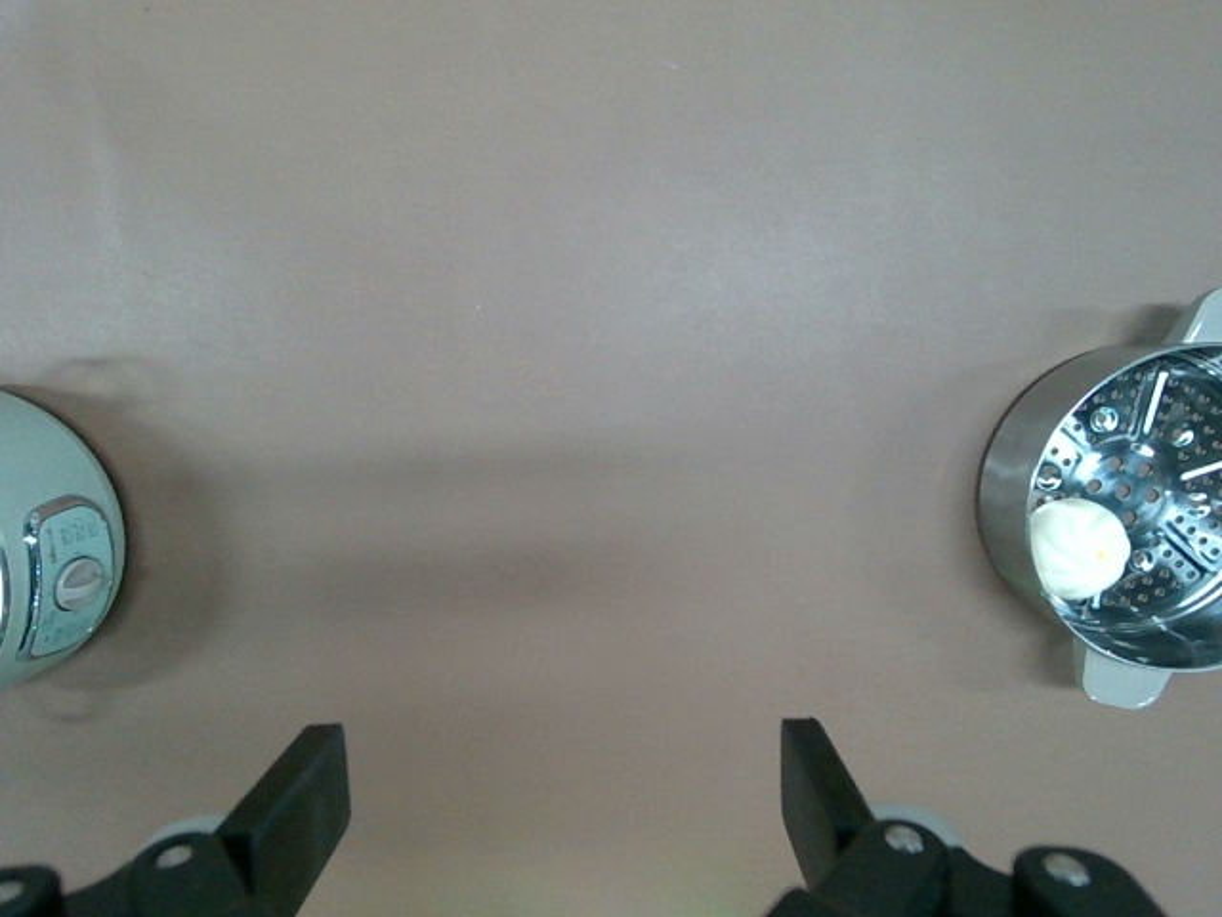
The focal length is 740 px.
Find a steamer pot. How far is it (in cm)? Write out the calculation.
Position in the image: (1133, 499)
Opposite edges: (1098, 348), (1098, 702)
Size in the image = 702 - 348 = 354 px
Physical size ≈ 27.2 cm
Depth = focal length × physical size / size in the image = 740 × 27.2 / 354 = 56.9 cm
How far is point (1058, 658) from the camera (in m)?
0.610
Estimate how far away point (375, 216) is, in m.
0.585
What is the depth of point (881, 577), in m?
0.607
